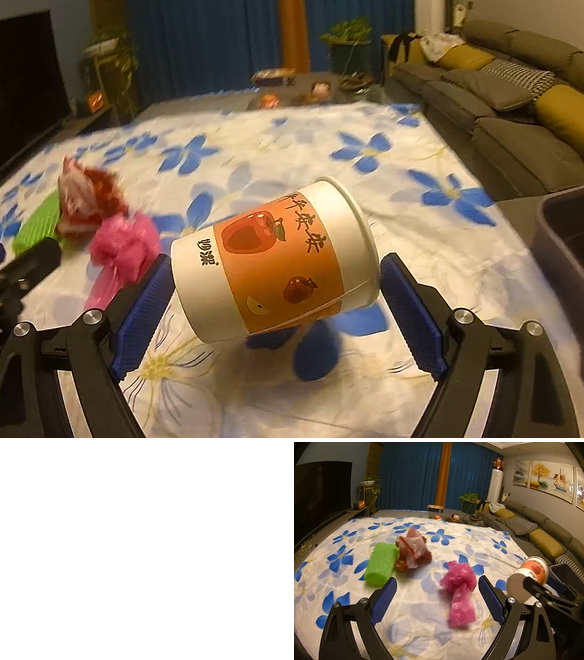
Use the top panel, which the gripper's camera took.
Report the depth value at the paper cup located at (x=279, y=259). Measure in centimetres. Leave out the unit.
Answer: 10.2
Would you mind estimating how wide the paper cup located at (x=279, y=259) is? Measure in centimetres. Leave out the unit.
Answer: 5.2
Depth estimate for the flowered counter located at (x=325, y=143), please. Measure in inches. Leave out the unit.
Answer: 14.3
